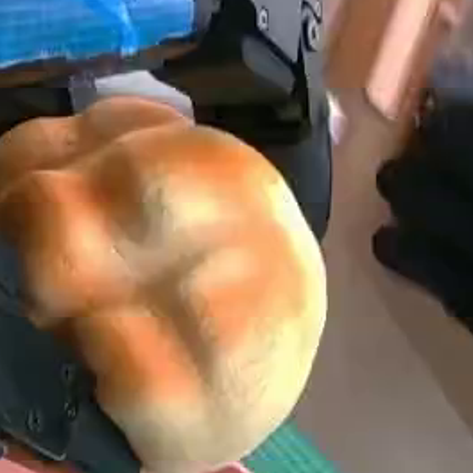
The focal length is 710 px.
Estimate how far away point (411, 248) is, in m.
0.257
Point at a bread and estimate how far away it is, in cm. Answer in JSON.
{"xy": [167, 248], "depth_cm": 10.7}
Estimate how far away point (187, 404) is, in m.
0.104
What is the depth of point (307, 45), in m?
0.134
